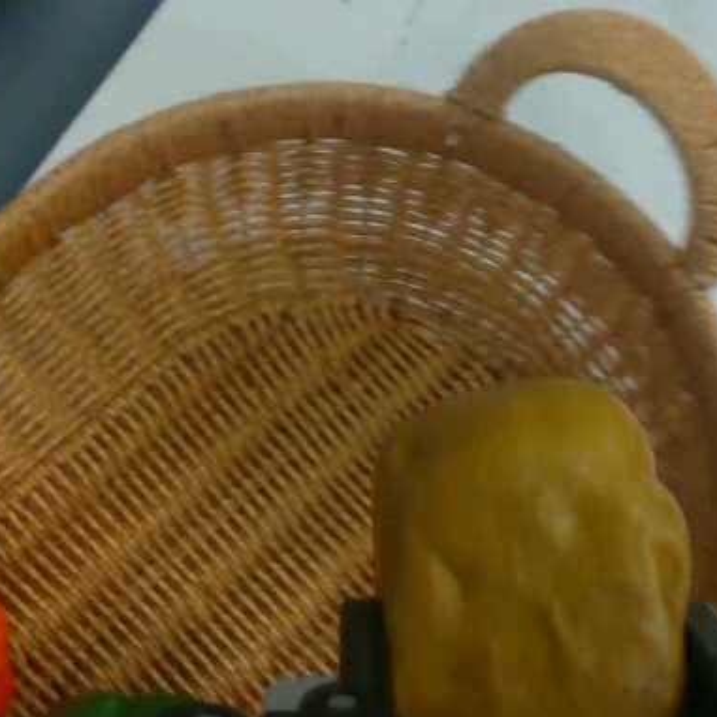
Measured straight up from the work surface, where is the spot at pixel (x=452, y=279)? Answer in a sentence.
It's 25 millimeters up.

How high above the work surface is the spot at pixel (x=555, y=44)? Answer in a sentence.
It's 121 millimeters up.

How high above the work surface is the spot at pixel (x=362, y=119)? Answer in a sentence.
Its height is 76 millimeters.

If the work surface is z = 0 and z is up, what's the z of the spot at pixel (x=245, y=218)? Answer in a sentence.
Its height is 42 millimeters.

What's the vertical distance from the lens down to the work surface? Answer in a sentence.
It's 395 millimeters up.

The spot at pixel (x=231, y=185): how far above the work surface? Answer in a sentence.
Its height is 55 millimeters.

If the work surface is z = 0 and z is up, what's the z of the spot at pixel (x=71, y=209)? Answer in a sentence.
It's 73 millimeters up.

